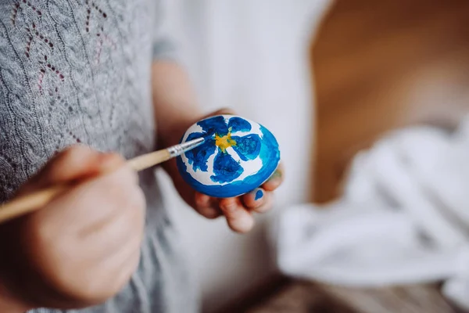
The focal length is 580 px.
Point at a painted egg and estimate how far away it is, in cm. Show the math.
Pixel: (228, 156)
Endpoints: (177, 165), (277, 147)
Size in pixels = sqrt((277 - 177)^2 + (165 - 147)^2) = 102 px
Physical size ≈ 5.6 cm
Depth = focal length * physical size / size in pixels = 580 * 5.6 / 102 = 31.8 cm
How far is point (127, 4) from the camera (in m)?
0.310
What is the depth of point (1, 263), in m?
0.235
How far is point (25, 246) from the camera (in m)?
0.226
